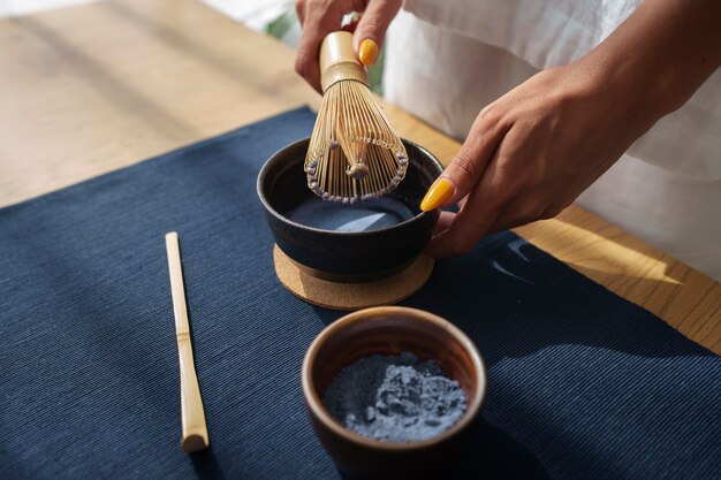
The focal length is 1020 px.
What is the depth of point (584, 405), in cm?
58.9
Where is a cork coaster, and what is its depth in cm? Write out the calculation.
Position in the image: (351, 290)
Endpoints: (280, 281), (422, 286)
Apparent size = √((422 − 280)² + (286 − 281)²) = 142 px
True size ≈ 9.1 cm
Depth = focal length × true size / apparent size = 1020 × 9.1 / 142 = 65.4 cm
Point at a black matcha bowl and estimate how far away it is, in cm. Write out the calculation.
Position in the image: (346, 244)
Endpoints: (265, 210), (431, 230)
Apparent size = √((431 − 265)² + (230 − 210)²) = 167 px
True size ≈ 10.2 cm
Depth = focal length × true size / apparent size = 1020 × 10.2 / 167 = 62.3 cm
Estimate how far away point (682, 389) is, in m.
0.598
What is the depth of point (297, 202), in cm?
68.3
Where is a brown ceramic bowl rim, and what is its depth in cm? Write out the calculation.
Position in the image: (373, 442)
Endpoints: (302, 380), (486, 380)
Apparent size = 486 − 302 = 184 px
True size ≈ 9.2 cm
Depth = focal length × true size / apparent size = 1020 × 9.2 / 184 = 51.0 cm
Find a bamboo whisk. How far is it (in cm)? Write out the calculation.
Position in the image: (350, 132)
Endpoints: (336, 33), (362, 199)
Apparent size = √((362 − 336)² + (199 − 33)²) = 168 px
True size ≈ 10.7 cm
Depth = focal length × true size / apparent size = 1020 × 10.7 / 168 = 65.0 cm
